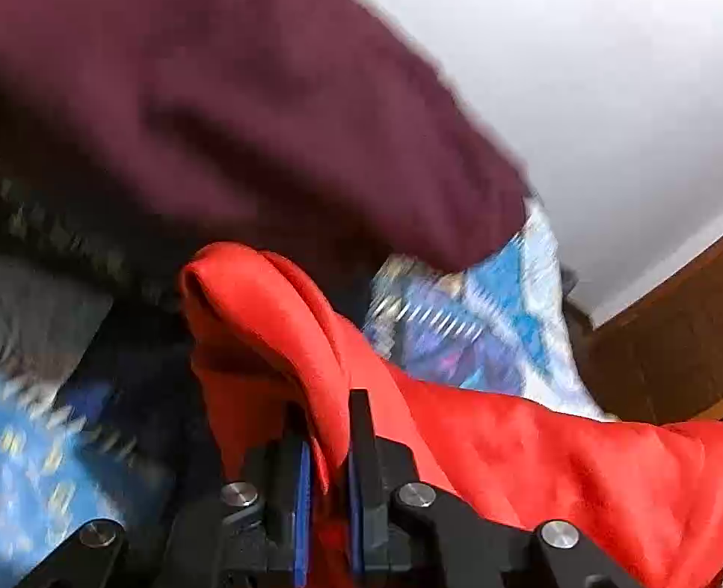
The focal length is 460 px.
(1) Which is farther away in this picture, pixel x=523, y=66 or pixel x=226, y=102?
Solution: pixel x=523, y=66
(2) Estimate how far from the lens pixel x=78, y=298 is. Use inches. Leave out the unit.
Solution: 9.6
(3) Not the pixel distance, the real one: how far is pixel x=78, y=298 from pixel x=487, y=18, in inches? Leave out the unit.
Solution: 54.9
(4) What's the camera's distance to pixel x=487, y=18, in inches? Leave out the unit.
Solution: 47.0
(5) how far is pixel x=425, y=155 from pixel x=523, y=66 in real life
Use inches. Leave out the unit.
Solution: 55.6
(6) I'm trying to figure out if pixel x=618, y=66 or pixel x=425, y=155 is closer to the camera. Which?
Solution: pixel x=425, y=155
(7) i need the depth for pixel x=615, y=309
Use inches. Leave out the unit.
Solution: 87.1
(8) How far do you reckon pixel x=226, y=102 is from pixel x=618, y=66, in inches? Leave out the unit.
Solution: 65.2
